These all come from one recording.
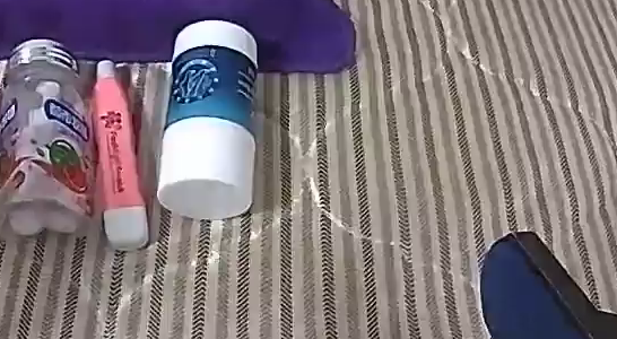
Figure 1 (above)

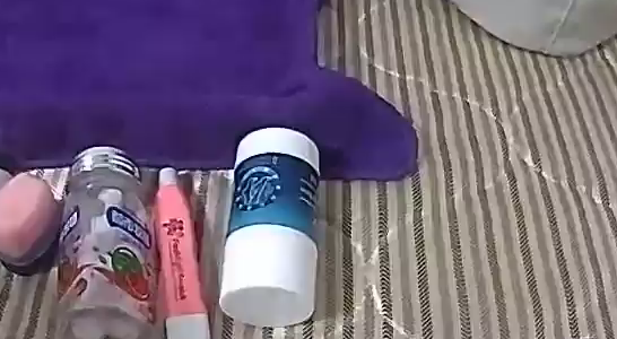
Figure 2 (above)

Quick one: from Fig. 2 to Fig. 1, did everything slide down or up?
up
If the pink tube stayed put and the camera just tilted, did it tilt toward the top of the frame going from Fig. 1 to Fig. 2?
yes
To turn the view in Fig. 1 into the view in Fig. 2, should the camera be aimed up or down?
up
